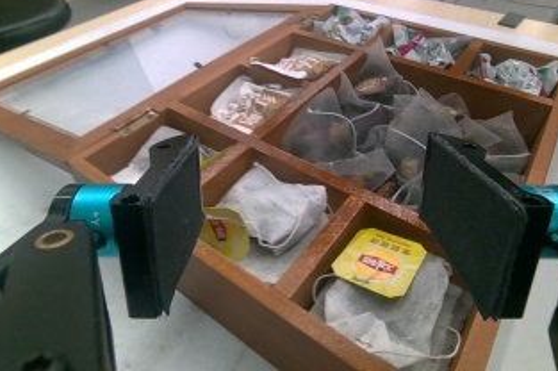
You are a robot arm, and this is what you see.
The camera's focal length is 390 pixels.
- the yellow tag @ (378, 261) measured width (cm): 3
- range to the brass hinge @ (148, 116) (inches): 9
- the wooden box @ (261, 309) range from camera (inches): 5
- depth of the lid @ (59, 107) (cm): 32
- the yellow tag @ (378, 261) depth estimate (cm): 15
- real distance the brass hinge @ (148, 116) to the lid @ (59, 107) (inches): 6
